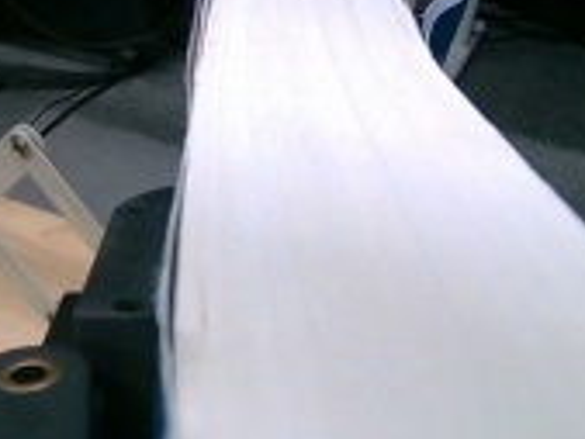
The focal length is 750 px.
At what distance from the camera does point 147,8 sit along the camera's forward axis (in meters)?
1.53

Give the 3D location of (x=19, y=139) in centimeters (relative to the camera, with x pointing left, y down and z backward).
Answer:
(9.2, -2.7, -24.4)

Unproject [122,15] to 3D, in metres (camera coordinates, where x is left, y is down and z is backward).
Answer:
(0.356, -0.428, -1.538)

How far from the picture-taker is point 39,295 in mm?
303

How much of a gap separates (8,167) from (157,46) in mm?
1438

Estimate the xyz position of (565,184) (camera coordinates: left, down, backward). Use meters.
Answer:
(-0.527, -0.069, -1.502)

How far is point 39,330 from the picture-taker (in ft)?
1.22

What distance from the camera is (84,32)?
1571 millimetres

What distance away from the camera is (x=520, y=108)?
1687 mm

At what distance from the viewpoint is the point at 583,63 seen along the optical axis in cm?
185.0

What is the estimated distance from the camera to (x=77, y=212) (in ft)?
0.84

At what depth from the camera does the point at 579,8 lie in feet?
6.27

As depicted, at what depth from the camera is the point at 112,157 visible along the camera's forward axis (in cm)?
145.1
